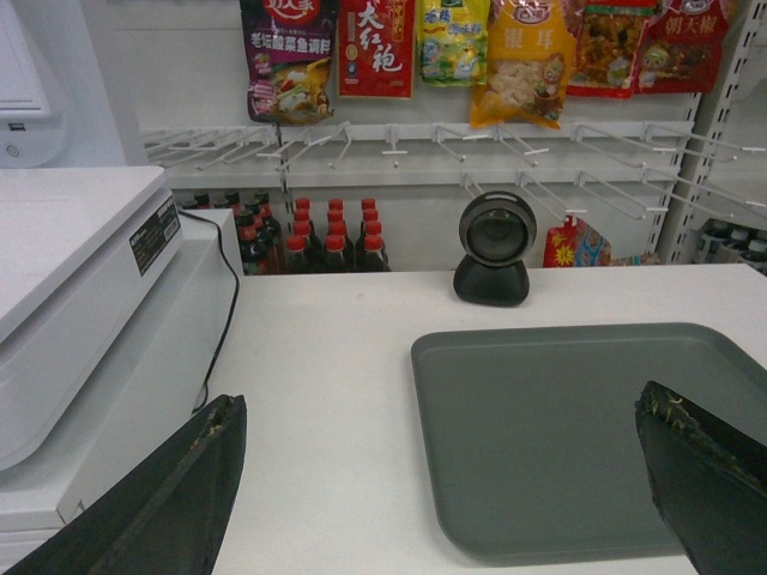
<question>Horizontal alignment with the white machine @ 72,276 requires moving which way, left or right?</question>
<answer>With respect to the fingers, the white machine @ 72,276 is located on the left.</answer>
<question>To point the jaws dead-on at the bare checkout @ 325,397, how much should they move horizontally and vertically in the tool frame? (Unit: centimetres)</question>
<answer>To line the gripper up with the bare checkout @ 325,397 in its own frame, it should move 7.1 cm to the left and 24.7 cm down.</answer>
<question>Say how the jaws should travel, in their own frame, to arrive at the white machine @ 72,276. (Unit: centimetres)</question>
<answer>In the gripper frame, the offset from the fingertips to the white machine @ 72,276 is 19.8 cm to the left, 6.5 cm down and 18.3 cm forward.</answer>
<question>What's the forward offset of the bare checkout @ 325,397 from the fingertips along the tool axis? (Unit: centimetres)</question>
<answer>The along-axis distance from the fingertips to the bare checkout @ 325,397 works out to 27.7 cm.</answer>
